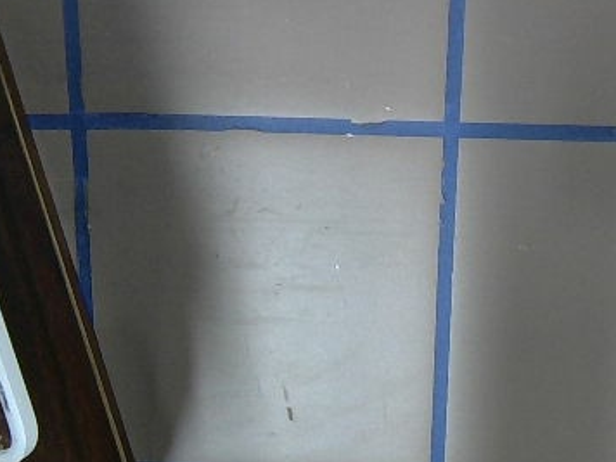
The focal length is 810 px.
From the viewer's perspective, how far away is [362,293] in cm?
52.8

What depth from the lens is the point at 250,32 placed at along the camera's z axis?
51.8cm

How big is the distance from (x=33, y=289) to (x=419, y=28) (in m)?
0.279

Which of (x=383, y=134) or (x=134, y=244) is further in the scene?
(x=134, y=244)

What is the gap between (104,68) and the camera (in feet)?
1.757

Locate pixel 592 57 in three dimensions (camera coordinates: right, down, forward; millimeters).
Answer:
(173, -106, 486)

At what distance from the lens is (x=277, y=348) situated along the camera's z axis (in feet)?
1.780

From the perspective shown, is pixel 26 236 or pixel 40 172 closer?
pixel 26 236

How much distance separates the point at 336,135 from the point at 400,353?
14.8 centimetres

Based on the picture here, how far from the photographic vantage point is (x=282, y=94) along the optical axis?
51.9 cm

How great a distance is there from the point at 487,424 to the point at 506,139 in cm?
18.9

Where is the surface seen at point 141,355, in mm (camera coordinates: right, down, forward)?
(-111, 84, 558)

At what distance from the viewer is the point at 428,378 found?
529 millimetres

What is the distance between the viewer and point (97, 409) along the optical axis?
0.538 meters

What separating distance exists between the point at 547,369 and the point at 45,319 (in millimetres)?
315

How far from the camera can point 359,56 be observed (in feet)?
1.669

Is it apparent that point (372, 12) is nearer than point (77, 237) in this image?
Yes

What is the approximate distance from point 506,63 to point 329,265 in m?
0.169

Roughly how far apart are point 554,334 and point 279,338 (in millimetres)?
182

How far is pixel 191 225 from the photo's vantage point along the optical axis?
1.772ft

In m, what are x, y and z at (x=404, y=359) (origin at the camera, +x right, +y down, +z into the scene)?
(0.063, 0.085, 0.530)
